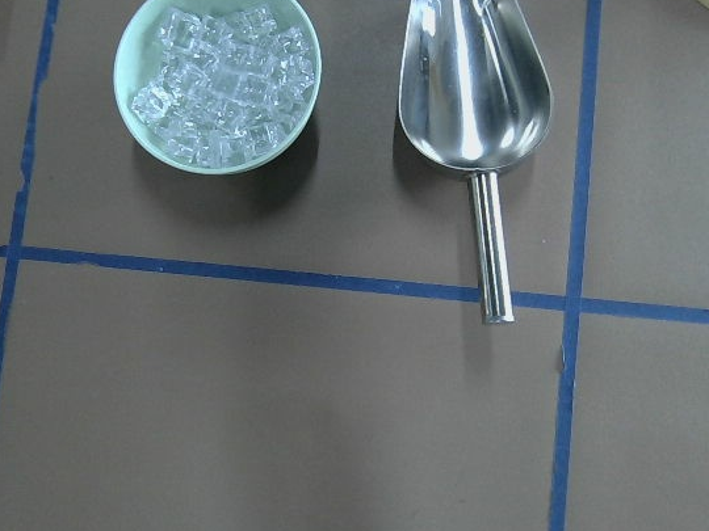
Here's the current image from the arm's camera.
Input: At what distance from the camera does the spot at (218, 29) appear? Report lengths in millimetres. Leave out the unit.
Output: 406
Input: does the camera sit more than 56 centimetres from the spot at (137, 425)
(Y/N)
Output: N.
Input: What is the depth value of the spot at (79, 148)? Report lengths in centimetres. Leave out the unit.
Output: 44
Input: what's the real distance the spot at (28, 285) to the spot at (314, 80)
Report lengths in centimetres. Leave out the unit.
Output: 26
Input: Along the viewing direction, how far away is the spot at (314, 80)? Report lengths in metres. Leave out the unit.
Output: 0.39
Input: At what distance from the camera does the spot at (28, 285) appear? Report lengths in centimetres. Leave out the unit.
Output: 44
